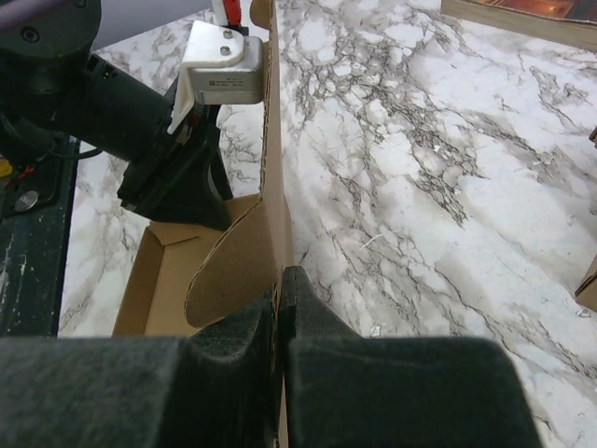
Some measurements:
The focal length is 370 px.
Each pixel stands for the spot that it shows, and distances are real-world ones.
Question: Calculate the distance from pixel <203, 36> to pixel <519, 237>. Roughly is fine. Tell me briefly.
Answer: That's roughly 27 centimeters.

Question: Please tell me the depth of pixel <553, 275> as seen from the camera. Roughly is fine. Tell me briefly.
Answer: Approximately 27 centimeters.

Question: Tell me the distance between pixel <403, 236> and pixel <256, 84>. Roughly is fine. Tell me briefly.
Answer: Best guess: 18 centimeters.

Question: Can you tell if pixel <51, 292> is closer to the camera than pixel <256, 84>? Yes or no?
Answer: no

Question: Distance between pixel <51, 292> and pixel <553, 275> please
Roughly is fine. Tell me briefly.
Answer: It's about 45 centimeters.

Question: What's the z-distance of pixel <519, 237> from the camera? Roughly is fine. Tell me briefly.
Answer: 29 centimeters from the camera.

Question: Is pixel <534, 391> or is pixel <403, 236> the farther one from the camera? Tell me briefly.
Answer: Pixel <403, 236>, I'd say.

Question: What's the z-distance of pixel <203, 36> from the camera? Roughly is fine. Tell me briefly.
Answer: Maybe 21 centimeters.

